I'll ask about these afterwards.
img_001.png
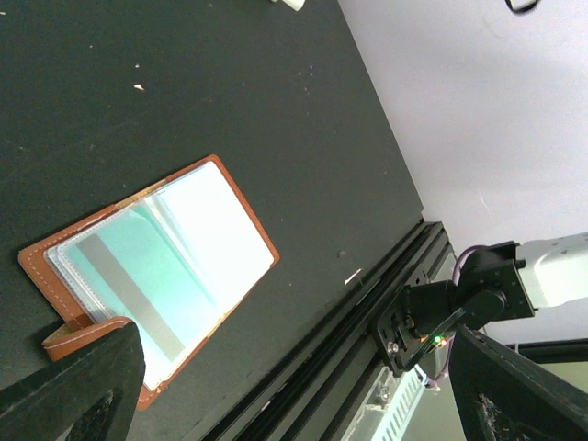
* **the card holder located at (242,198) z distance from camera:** 0.300 m
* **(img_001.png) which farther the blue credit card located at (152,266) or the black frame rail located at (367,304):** the black frame rail
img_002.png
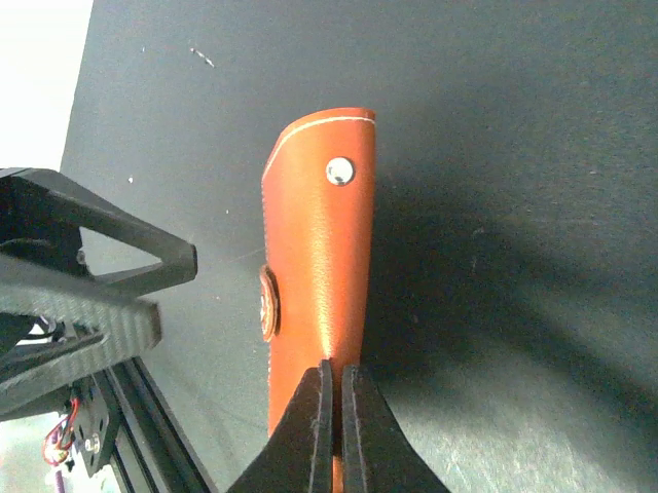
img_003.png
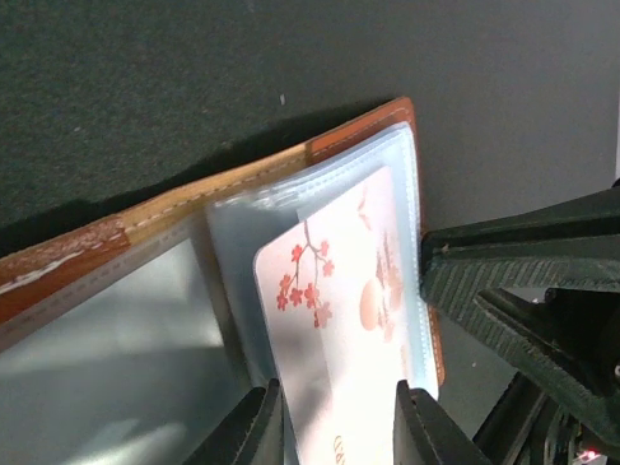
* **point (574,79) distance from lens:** 0.338 m
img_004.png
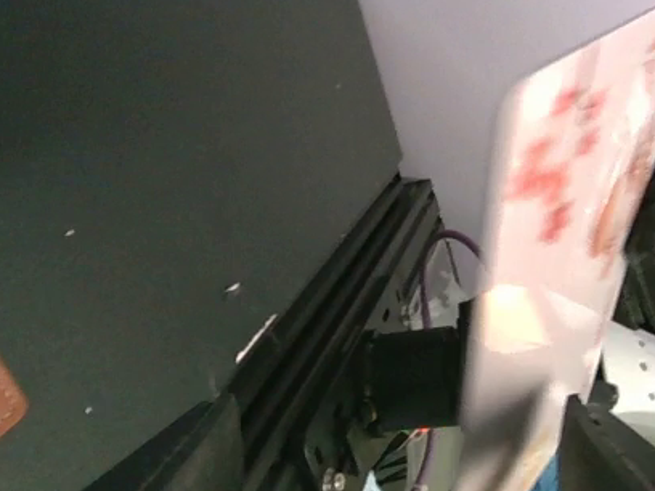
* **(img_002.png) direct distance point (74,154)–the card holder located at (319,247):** 0.500 m
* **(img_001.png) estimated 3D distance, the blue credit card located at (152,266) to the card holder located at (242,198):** 0.103 m
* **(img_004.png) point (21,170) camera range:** 0.215 m
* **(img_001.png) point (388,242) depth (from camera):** 0.504 m
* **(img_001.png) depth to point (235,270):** 0.268 m
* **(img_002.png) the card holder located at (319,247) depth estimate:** 0.094 m
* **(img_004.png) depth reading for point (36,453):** 0.204 m
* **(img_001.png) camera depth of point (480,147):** 0.648 m
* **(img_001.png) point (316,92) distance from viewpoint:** 0.470 m
